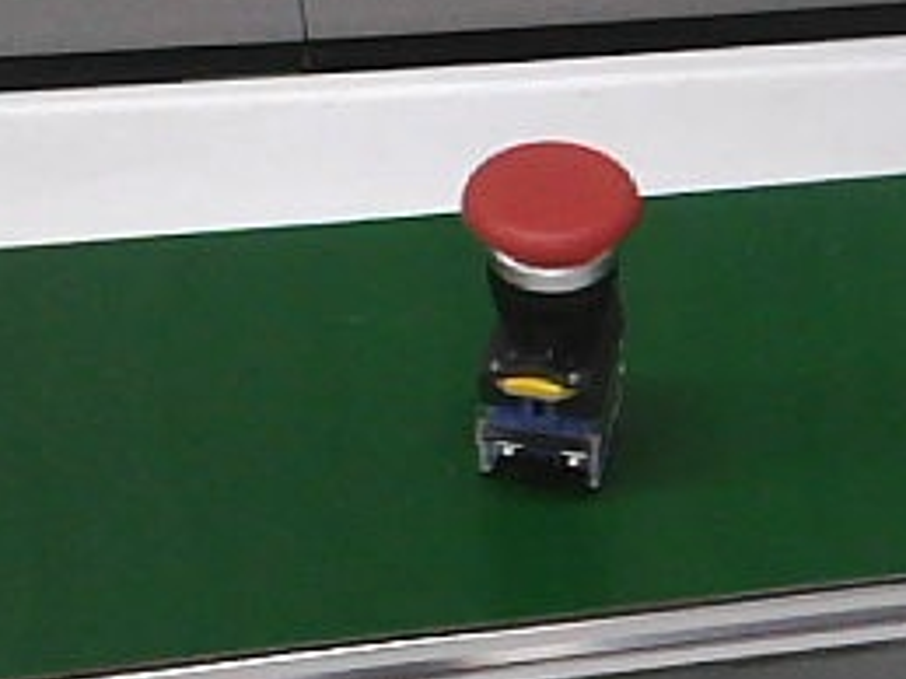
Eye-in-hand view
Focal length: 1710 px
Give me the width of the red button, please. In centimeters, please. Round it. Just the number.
4
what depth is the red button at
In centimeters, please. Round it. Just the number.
36
